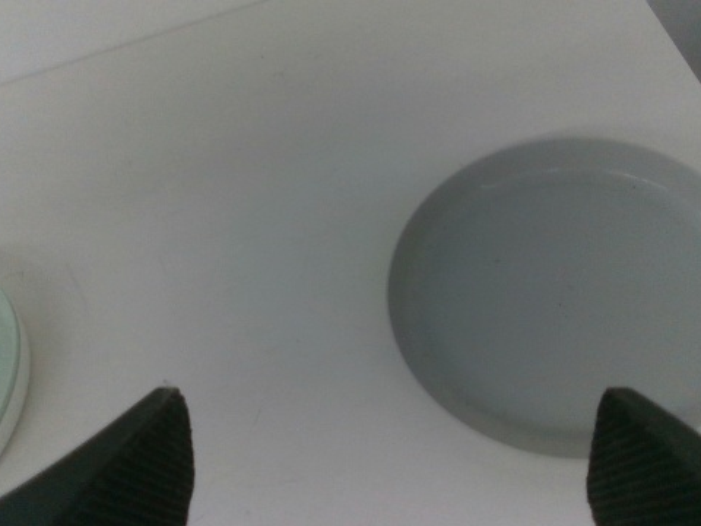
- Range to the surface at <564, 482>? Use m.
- Approximately 0.307m.
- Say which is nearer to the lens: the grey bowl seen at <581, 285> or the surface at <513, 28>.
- It's the grey bowl seen at <581, 285>.
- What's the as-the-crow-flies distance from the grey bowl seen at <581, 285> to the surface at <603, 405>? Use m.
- Around 0.257m, point to point.
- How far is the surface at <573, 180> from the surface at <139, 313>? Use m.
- It comes to 0.277m.
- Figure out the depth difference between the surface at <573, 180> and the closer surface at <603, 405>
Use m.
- Depth difference is 0.280m.
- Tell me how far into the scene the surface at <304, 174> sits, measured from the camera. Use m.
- Its depth is about 0.445m.
